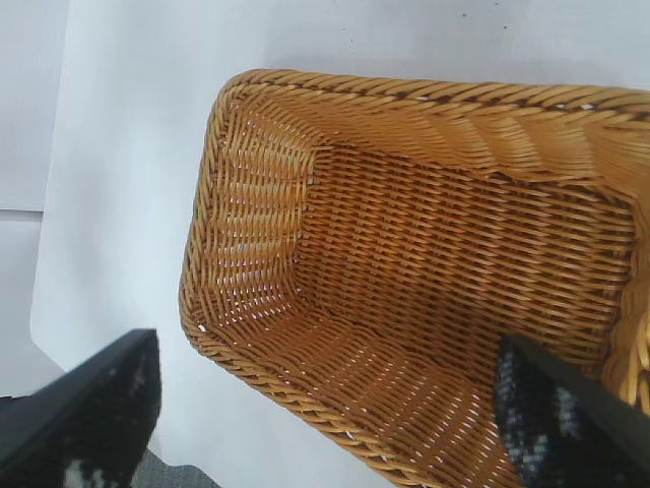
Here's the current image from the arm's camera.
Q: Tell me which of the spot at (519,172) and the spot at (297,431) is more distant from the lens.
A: the spot at (297,431)
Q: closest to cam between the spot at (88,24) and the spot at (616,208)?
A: the spot at (616,208)
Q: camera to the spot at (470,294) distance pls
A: 0.310 metres
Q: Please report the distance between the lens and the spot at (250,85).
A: 0.325 metres
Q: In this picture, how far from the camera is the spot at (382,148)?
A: 0.342 metres
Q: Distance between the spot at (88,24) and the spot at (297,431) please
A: 0.501 metres
